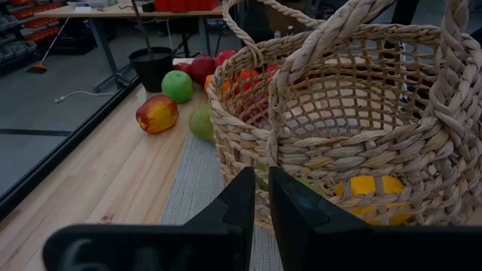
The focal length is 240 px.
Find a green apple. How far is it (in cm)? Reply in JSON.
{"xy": [177, 86], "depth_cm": 60.6}
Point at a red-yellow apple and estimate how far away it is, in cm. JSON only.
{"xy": [157, 114], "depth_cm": 51.3}
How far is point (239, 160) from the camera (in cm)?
22.4
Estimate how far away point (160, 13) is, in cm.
224.2
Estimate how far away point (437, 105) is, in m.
0.167
